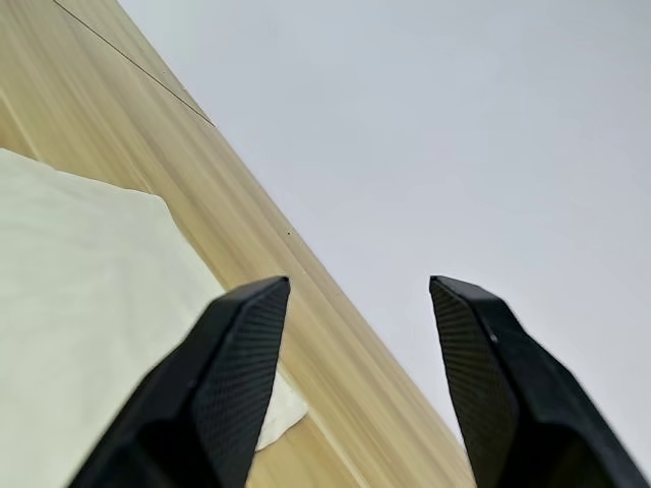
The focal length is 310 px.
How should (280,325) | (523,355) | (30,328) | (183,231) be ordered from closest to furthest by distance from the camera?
(523,355) < (280,325) < (30,328) < (183,231)

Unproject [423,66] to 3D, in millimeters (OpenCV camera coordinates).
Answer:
(178, -370, 588)

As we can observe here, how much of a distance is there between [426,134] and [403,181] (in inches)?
3.79

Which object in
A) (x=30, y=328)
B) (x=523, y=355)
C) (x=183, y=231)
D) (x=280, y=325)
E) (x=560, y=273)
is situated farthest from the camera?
(x=560, y=273)

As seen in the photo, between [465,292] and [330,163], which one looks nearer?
[465,292]

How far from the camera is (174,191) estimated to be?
381 mm

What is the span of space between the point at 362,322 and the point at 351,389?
21.3 cm

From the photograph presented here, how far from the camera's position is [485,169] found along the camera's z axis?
55.9 centimetres

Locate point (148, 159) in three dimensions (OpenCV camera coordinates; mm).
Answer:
(-226, -127, 385)

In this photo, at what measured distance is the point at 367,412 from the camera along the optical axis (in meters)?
0.415

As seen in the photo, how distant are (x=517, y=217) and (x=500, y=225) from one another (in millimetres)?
30

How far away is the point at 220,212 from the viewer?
0.440 meters

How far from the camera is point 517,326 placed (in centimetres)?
6.5

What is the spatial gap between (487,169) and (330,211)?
0.980 feet

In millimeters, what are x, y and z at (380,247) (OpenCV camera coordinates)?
(100, -27, 600)

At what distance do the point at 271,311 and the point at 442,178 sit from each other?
0.564 meters

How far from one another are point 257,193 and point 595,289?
650mm

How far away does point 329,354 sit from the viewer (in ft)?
1.445

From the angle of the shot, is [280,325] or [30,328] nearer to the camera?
[280,325]

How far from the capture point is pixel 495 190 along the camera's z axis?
21.77 inches

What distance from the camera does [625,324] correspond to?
0.508 meters

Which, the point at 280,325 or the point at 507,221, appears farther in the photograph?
the point at 507,221

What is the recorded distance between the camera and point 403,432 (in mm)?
454
